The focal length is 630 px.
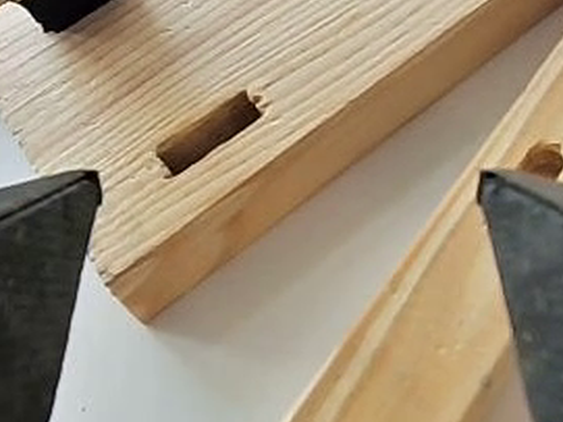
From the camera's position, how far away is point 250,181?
0.164 metres

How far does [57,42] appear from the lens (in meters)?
0.204

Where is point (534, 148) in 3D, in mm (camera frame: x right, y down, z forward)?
(66, -16, 159)

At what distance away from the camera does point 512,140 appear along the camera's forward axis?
0.527 ft

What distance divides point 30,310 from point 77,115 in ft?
0.382

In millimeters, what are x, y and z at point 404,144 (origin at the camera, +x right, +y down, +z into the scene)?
(37, -20, 185)

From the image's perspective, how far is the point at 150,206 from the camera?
0.166 m

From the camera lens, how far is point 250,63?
18.0 centimetres

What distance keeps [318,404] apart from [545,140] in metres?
0.087

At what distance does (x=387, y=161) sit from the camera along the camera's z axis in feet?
0.604

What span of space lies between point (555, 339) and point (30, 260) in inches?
2.55

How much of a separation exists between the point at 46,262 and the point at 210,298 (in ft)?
0.304

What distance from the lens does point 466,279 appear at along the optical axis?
14.8 cm

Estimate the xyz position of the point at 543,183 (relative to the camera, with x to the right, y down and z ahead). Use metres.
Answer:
(0.036, -0.004, 0.086)

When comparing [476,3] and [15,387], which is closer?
[15,387]

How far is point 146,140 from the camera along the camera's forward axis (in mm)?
176

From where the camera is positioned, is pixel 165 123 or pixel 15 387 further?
pixel 165 123

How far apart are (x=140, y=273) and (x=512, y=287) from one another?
99 mm

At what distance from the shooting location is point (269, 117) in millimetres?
170
